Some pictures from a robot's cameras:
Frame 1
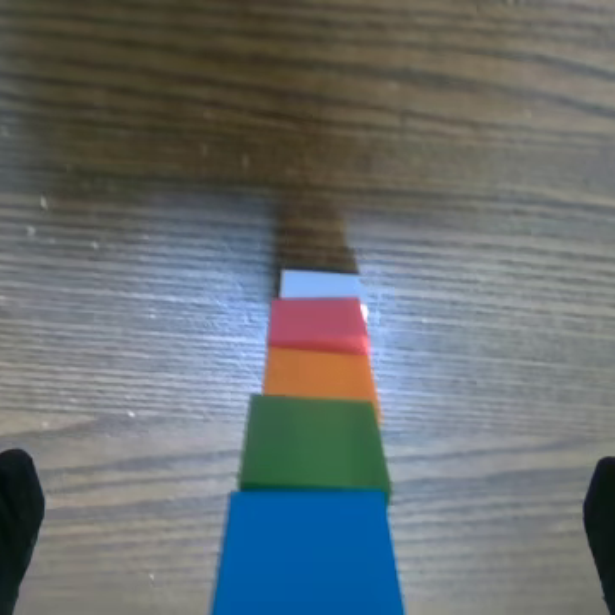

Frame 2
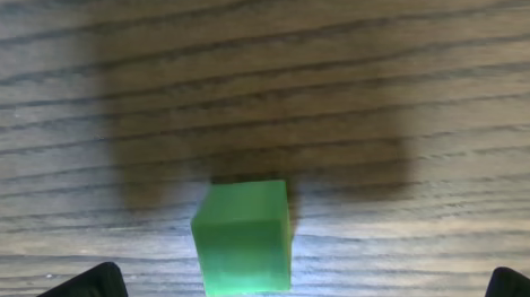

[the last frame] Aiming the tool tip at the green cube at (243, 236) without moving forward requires 18 millimetres left and 8 millimetres up.
